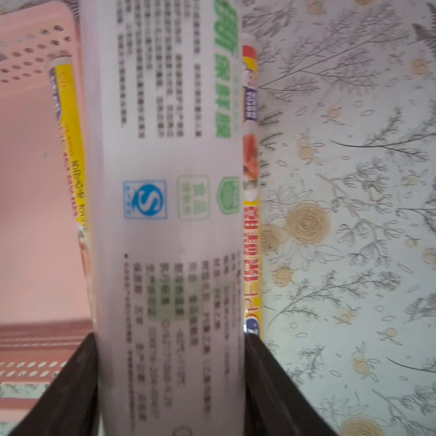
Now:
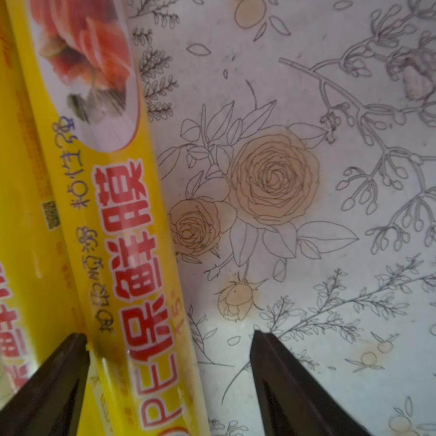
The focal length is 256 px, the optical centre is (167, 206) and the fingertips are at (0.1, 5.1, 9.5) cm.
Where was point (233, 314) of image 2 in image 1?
[279, 283]
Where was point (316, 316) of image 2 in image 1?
[320, 291]
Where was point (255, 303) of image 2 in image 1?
[291, 279]
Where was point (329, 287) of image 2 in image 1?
[328, 278]
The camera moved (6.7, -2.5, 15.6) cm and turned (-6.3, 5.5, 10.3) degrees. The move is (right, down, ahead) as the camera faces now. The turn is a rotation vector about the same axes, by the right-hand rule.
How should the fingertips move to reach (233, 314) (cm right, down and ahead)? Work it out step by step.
In image 1: (279, 283)
Lens distortion: small
Corrected for the turn = (279, 283) rotated by (6.3, -5.5, -10.3) degrees = (258, 233)
Shift in y = 233 − 314 = -81 px
Pixels from centre = 233 − 206 = 27 px
Depth = (focal length × move down − pixels from centre × move ahead) ÷ shift = (256 × (-2.5) − 27 × 15.6) ÷ (-81) = (-640 − 421.2) ÷ (-81) = -1061.2 ÷ (-81) = 13.1 cm
Right of the camera ≈ 3.4 cm
Down from the camera ≈ 5.2 cm
From the fingertips = (right, down, depth) − fingertips = (3.4, 5.2, 13.1) − (0.1, 5.1, 9.5) = (3.3, 0.1, 3.6) cm
Between the fingers? no
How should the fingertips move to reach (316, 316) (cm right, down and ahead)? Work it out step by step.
In image 1: (320, 291)
Lens distortion: small
Corrected for the turn = (320, 291) rotated by (6.3, -5.5, -10.3) degrees = (295, 233)
Shift in y = 233 − 316 = -83 px
Pixels from centre = 233 − 206 = 27 px
Depth = (focal length × move down − pixels from centre × move ahead) ÷ shift = (256 × (-2.5) − 27 × 15.6) ÷ (-83) = (-640 − 421.2) ÷ (-83) = -1061.2 ÷ (-83) = 12.8 cm
Right of the camera ≈ 7.5 cm
Down from the camera ≈ 5.2 cm
From the fingertips = (right, down, depth) − fingertips = (7.5, 5.2, 12.8) − (0.1, 5.1, 9.5) = (7.4, 0.1, 3.3) cm
Between the fingers? no
